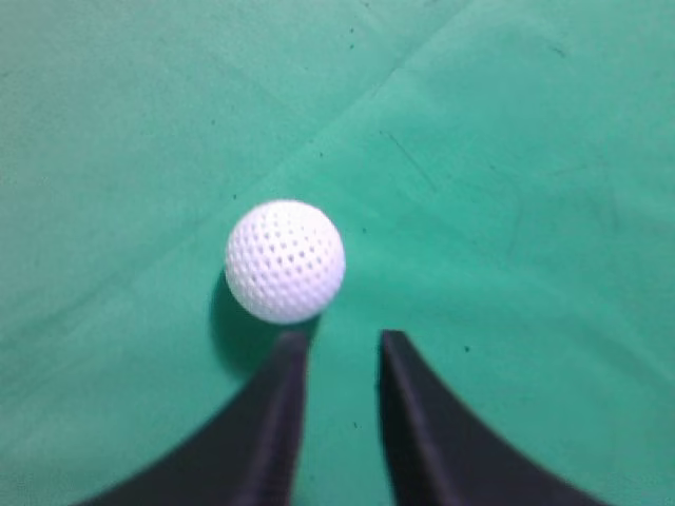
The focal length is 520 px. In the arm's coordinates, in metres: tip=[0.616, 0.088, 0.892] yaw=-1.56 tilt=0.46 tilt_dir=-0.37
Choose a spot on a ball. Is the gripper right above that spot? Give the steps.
Ball: at (285, 250)
Spot straight below the gripper: (308, 329)
Gap right in the picture ≈ -0.012 m
Gap up in the picture ≈ 0.029 m
Picture right, in the arm's axes = (cos(yaw), sin(yaw)) = (cos(-1.56), sin(-1.56)) = (0.011, -1.000)
Picture up, in the arm's axes = (-sin(yaw), cos(yaw)) = (1.000, 0.011)
Move = gap right × picture right + gap up × picture up = -0.012 × (0.011, -1.000) + 0.029 × (1.000, 0.011) = (0.029, 0.012) m
Target = tip + move = (0.616, 0.088) + (0.029, 0.012) = (0.645, 0.100) m
Length of the move = √(0.029² + 0.012²) = 0.031 m
Lined up (within 0.02 m)? 0.031 ≥ 0.02, so no
